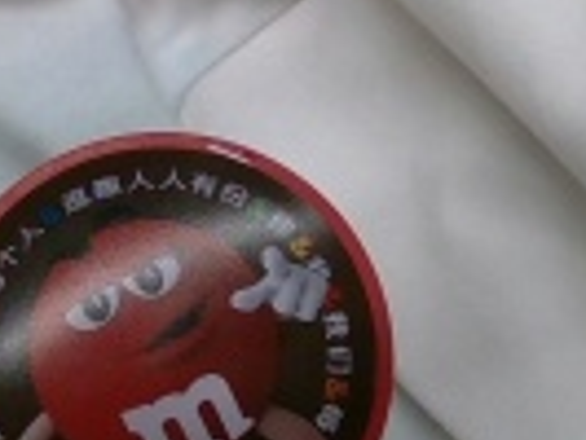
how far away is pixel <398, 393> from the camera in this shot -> 8.0 in
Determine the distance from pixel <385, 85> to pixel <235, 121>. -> 1.4 in
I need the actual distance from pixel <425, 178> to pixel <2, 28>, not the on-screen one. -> 3.9 in
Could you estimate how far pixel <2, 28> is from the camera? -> 8.4 in
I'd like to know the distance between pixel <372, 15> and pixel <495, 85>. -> 1.4 in
